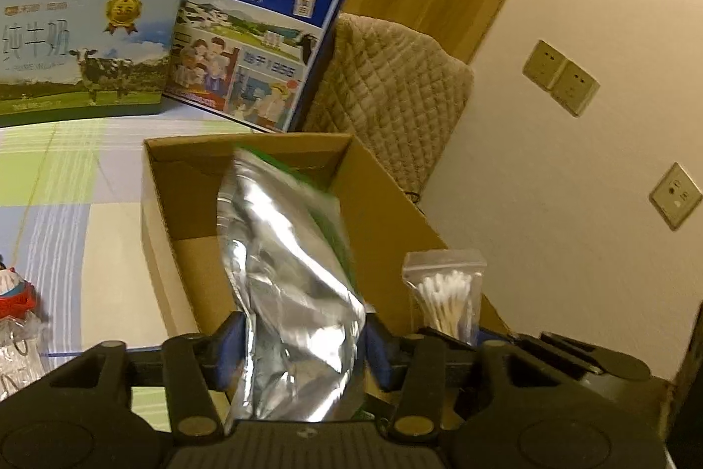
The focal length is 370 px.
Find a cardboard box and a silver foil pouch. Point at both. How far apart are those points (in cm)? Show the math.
Cardboard box: pixel (77, 39), depth ≈ 34.4 cm
Silver foil pouch: pixel (286, 256), depth ≈ 14.0 cm
Offset in the image plane ≈ 36.6 cm
Depth offset = 34.4 − 14.0 = 20.4 cm
Total distance = √(offset in the image plane² + depth offset²) = √(36.6² + 20.4²) = 41.9 cm
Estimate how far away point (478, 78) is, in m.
0.747
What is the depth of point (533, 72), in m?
0.618
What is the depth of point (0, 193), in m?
0.311
